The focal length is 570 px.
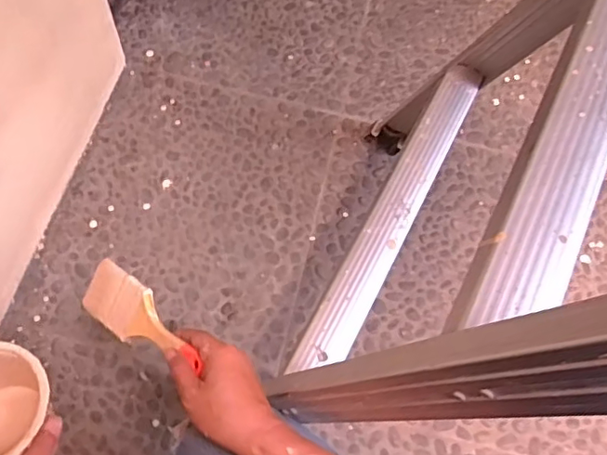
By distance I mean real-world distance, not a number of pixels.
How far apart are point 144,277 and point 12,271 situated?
0.19 meters

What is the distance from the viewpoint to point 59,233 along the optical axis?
889 mm

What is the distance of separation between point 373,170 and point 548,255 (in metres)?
0.64

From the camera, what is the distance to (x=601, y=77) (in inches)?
16.14

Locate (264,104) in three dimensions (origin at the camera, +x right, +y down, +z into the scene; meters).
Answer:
(-0.072, -0.224, 1.019)

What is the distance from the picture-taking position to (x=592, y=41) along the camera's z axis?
0.43m

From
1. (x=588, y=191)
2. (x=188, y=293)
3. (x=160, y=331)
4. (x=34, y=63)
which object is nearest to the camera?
(x=588, y=191)

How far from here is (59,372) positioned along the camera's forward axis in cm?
80.7

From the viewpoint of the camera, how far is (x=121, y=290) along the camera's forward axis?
0.62m

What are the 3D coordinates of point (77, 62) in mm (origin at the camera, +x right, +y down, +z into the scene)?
(-349, -255, 856)

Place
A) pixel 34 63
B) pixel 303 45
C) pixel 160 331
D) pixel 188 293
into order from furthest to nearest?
pixel 303 45
pixel 188 293
pixel 34 63
pixel 160 331

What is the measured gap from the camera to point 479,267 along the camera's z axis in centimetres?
35.1

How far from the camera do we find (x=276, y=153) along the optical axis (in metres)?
0.98

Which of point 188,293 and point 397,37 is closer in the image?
point 188,293

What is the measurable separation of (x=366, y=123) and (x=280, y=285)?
335 mm

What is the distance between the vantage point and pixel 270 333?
2.823 feet

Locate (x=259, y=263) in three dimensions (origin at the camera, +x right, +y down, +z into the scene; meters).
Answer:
(-0.070, 0.054, 0.901)

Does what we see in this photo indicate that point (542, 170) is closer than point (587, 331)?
No

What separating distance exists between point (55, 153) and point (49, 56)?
15.5 centimetres

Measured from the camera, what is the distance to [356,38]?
1097 millimetres

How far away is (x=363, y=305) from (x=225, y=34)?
2.213 ft

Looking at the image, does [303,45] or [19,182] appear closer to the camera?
[19,182]

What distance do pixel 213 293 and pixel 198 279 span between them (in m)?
0.03
